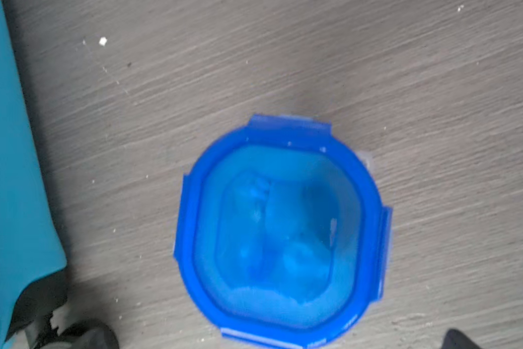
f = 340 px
The distance from the camera to the blue lid is 5.3 in.
Measured across, the blue lid comes to 3.3 in.
